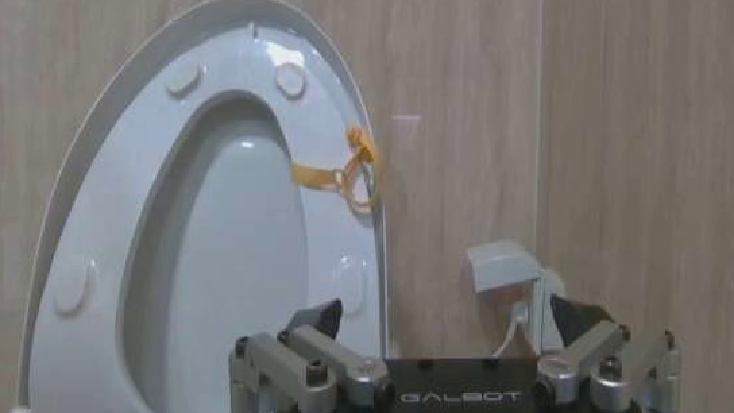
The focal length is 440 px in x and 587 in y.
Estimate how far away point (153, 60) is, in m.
0.56
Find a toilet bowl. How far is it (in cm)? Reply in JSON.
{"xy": [182, 244], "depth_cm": 53.8}
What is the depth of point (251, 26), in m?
0.58
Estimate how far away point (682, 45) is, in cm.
42.9
